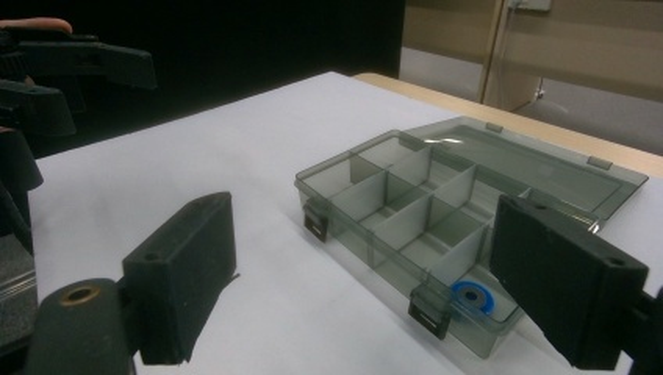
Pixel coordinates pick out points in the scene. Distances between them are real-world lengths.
Prompt: distance from the spot at 466,133 to the spot at 413,274? A rough figure will do.
Response: Approximately 262 mm.

Prompt: Checking: how far is the spot at 413,274 from my camera right now? A rough figure will do.
Response: Approximately 212 mm.

Prompt: Between the spot at 466,133 and the spot at 78,228, which is nearer the lens?
Response: The spot at 78,228.

Prompt: What is the Euclidean distance between the spot at 330,180 and the spot at 78,228? A rough figure will do.
Response: Approximately 243 mm.

Prompt: What is the distance between the spot at 238,263 and the spot at 213,335, measured point to point? A rough figure will do.
Response: Approximately 62 mm.

Prompt: Depth-wise, the spot at 330,180 or the spot at 266,16: which comes first?
Response: The spot at 330,180.

